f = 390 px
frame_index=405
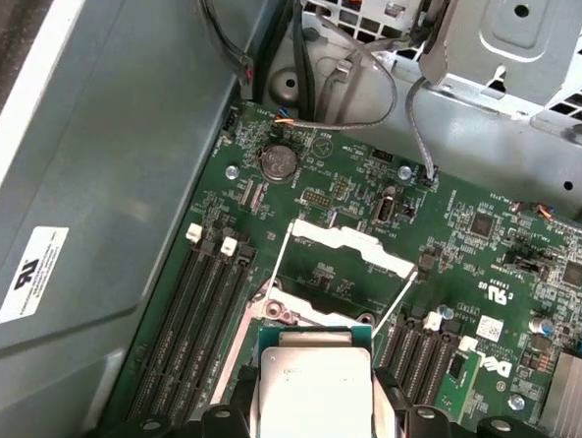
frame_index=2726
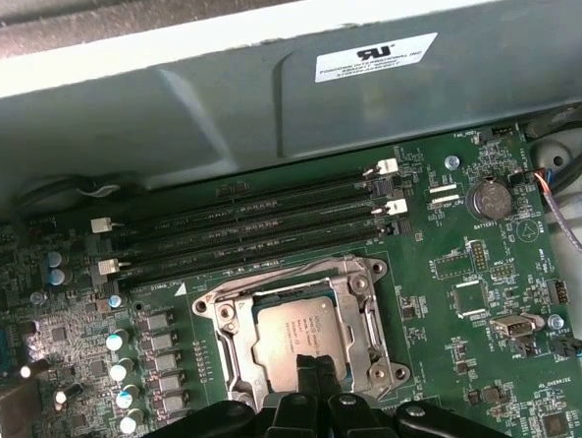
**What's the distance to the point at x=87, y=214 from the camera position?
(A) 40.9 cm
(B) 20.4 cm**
(B) 20.4 cm

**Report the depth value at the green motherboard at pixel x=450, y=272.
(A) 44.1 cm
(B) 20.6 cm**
(B) 20.6 cm

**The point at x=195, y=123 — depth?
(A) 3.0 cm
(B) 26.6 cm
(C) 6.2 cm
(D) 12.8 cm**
(D) 12.8 cm

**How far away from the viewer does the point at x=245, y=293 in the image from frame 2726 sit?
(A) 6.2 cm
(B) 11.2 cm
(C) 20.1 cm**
(C) 20.1 cm

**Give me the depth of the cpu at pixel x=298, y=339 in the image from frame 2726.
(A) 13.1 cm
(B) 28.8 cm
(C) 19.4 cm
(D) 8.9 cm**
(C) 19.4 cm

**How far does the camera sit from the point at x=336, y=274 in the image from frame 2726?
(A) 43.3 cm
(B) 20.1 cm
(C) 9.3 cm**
(B) 20.1 cm

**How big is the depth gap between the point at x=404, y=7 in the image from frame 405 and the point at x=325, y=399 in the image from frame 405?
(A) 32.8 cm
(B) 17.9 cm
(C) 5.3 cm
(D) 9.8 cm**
(C) 5.3 cm

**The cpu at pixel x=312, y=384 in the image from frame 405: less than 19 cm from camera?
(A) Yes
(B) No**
(A) Yes

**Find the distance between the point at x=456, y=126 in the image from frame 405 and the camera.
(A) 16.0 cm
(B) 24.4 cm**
(B) 24.4 cm

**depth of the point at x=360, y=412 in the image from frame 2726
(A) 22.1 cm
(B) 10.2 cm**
(B) 10.2 cm

